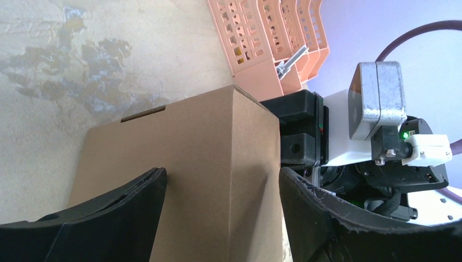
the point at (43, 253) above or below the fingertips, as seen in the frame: below
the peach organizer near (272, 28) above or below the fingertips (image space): above
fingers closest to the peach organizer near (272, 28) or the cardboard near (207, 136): cardboard
